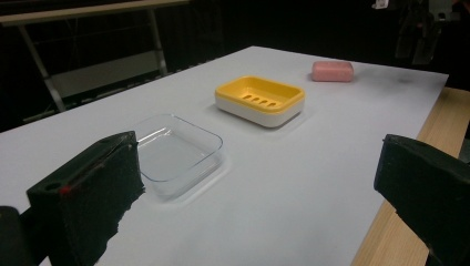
**Question:** Does the pink soap bar stay within the width that fits between gripper fingers opened to 96 mm?
**Answer:** yes

**Question:** how far and which way, in camera directions (left/right, up/down, forward/back), is the yellow soap dish at (x=266, y=96) from the pink soap bar at (x=328, y=70)? (in millimeters)
**Answer:** 132 to the left, then 63 down, then 63 back

